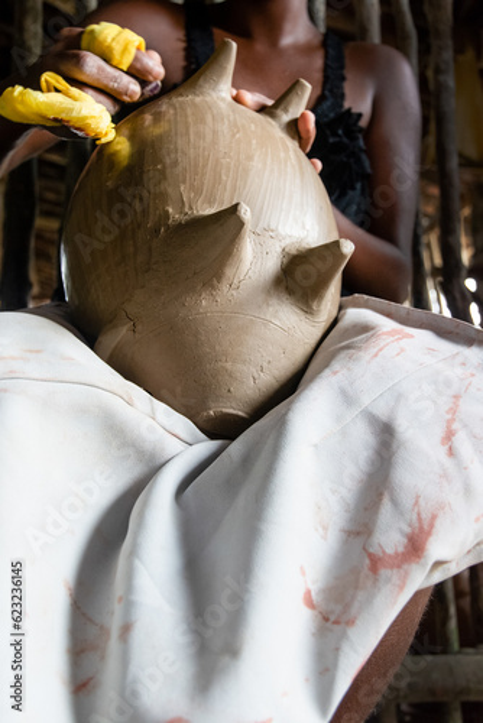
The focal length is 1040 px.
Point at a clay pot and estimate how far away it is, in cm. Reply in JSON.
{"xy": [206, 252], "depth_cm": 88.6}
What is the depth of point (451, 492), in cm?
77.3
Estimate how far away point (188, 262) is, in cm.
89.6
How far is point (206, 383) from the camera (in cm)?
89.4
